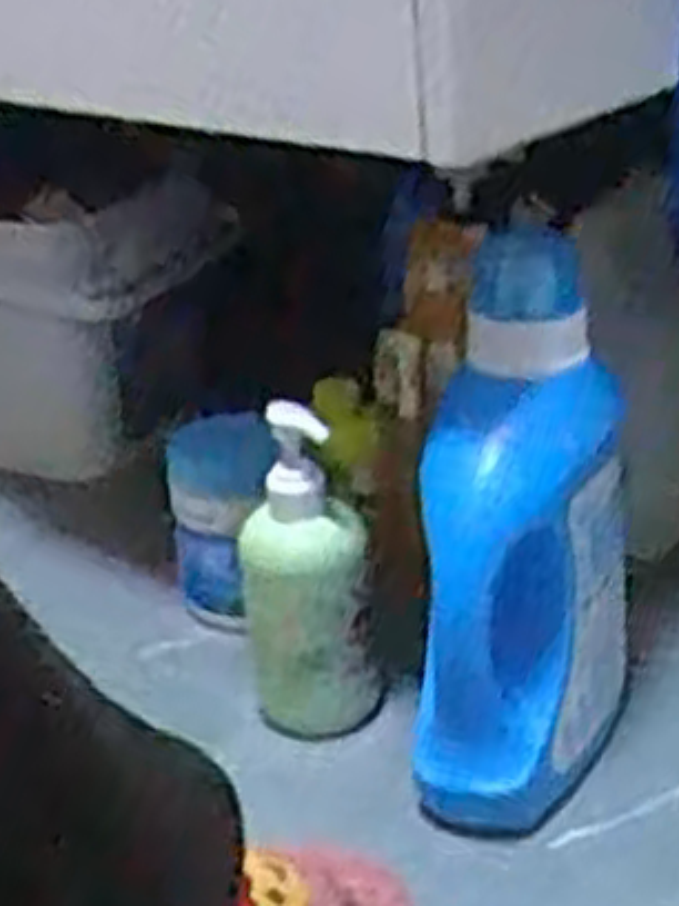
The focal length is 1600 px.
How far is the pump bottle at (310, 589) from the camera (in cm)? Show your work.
Edges: (286, 399), (320, 739)
Actual span ≈ 19.1 cm
Span in pixels = √((320 - 286)² + (739 - 399)²) = 342 px
Depth = focal length × actual span / span in pixels = 1600 × 19.1 / 342 = 89.4 cm
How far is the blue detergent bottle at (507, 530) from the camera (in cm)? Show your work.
Edges: (527, 221), (519, 834)
Actual span ≈ 32.0 cm
Span in pixels = √((527 - 519)² + (834 - 221)²) = 613 px
Depth = focal length × actual span / span in pixels = 1600 × 32.0 / 613 = 83.5 cm
